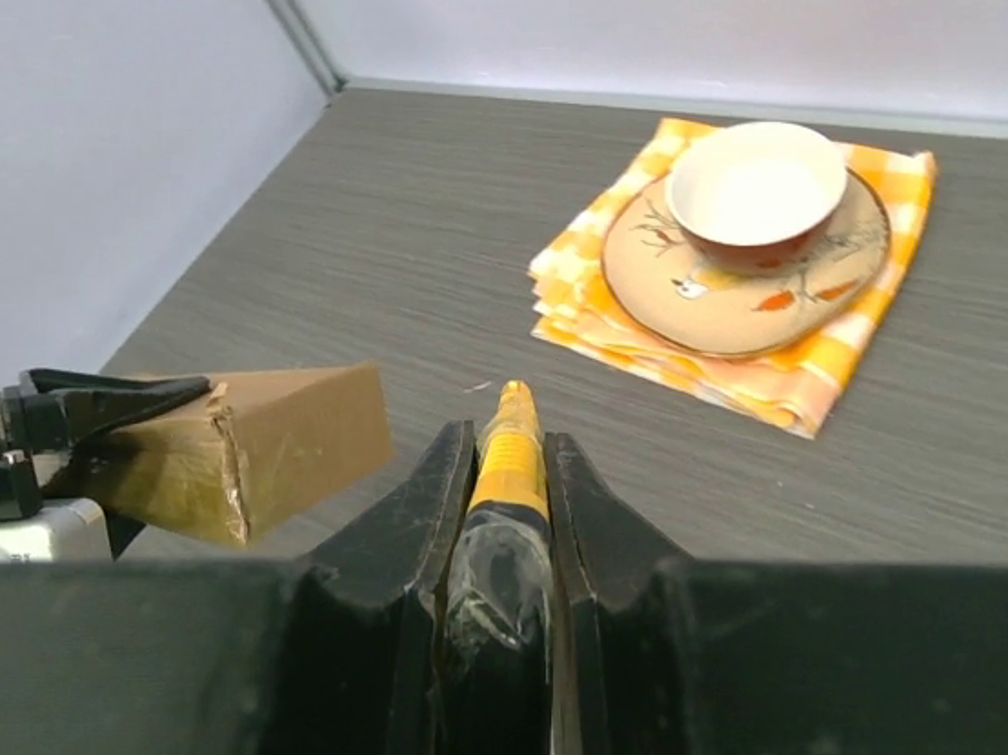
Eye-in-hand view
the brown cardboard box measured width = 5.9 cm.
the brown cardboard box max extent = 12.1 cm.
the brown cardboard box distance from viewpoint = 27.3 cm.
